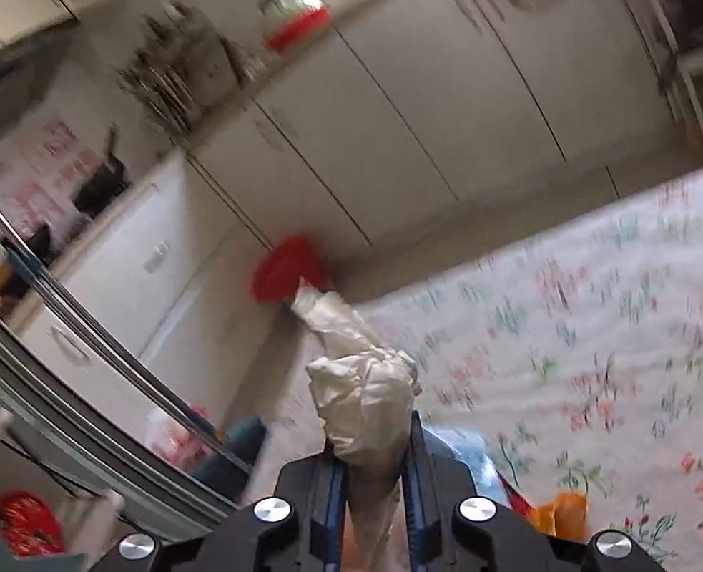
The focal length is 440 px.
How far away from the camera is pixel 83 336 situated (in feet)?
2.215

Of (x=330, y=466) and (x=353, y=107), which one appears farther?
(x=353, y=107)

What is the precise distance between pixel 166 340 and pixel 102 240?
1.188ft

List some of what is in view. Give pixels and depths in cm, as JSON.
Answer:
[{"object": "white plastic bag", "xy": [367, 404], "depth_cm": 9.6}]

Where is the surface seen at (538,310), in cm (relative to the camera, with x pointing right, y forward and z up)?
(14.3, 31.5, -1.7)

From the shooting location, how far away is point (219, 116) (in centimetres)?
136.5

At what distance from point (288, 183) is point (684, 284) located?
136.3cm

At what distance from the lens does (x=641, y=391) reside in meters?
0.208

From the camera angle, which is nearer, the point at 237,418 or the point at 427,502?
the point at 427,502

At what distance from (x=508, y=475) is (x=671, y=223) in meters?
0.230

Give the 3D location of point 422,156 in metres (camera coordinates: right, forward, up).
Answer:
(0.210, 1.282, 0.394)

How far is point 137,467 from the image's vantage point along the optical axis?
23.82 inches

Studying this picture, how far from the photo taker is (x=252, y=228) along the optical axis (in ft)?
5.382

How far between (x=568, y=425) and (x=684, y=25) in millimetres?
957

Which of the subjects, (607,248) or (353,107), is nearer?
(607,248)

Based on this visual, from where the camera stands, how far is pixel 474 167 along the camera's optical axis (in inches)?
49.25

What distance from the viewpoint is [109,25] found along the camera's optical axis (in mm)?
1647

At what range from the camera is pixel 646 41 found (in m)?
0.792
